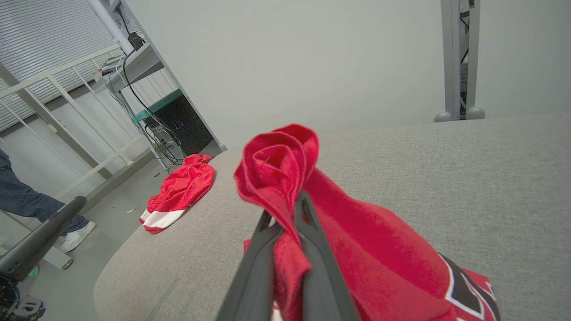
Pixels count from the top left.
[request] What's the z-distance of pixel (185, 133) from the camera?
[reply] I'd estimate 184 cm.
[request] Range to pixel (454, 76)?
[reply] 52 cm.
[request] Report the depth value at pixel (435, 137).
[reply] The camera is 33 cm from pixel (435, 137).
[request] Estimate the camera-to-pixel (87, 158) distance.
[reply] Its depth is about 208 cm.
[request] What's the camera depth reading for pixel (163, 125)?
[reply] It's about 163 cm away.
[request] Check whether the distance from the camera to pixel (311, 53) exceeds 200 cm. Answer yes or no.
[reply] no
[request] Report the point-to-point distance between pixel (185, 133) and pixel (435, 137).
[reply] It's about 188 cm.
